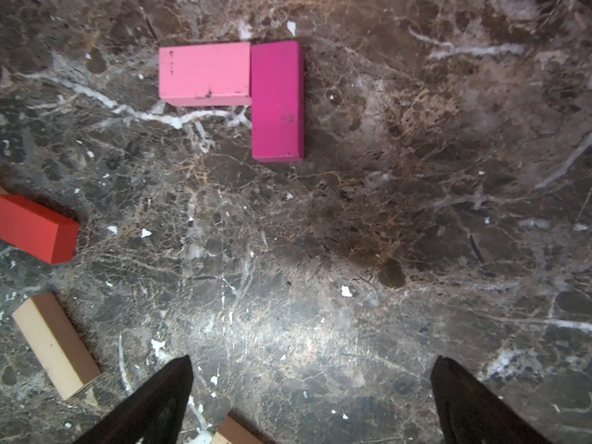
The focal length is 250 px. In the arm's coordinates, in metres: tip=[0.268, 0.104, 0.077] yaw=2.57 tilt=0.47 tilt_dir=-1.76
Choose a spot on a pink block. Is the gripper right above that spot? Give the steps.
Pink block: at (203, 71)
Where the gripper would land: (330, 308)
Gap right in the image ≈ -0.076 m
Gap up in the image ≈ 0.137 m
Image right, in the arm's axes = (cos(yaw), sin(yaw)) = (cos(2.57), sin(2.57)) = (-0.841, 0.541)
Image up, in the arm's axes = (-sin(yaw), cos(yaw)) = (-0.541, -0.841)
Move = gap right × image right + gap up × image up = -0.076 × (-0.841, 0.541) + 0.137 × (-0.541, -0.841) = (-0.010, -0.156) m
Goal = tip + move = (0.268, 0.104) + (-0.010, -0.156) = (0.258, -0.052) m
Length of the move = √((-0.010)² + (-0.156)²) = 0.156 m
Lined up (within 0.02 m)? 0.156 ≥ 0.02, so no
